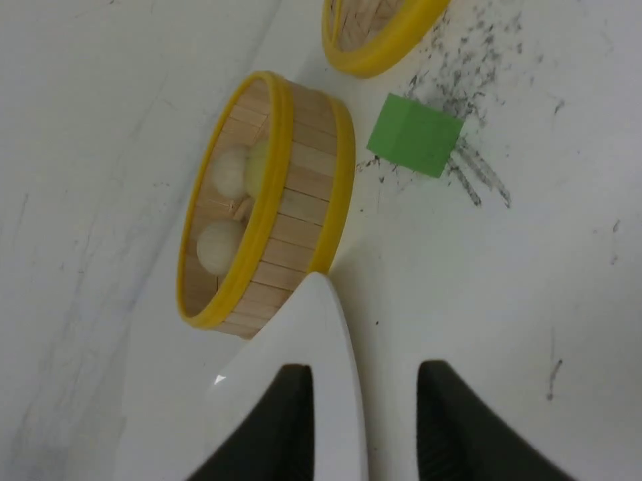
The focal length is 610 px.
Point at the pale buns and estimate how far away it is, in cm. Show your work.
Position in the image: (219, 245)
Edges: (207, 271), (227, 218)
Size in the image = sqrt((227 - 207)^2 + (271 - 218)^2) = 57 px
True size ≈ 5.1 cm
Depth = focal length * true size / size in the image = 610 * 5.1 / 57 = 54.6 cm
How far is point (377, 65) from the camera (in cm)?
43.5
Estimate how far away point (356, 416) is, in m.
0.33
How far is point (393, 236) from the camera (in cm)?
37.0
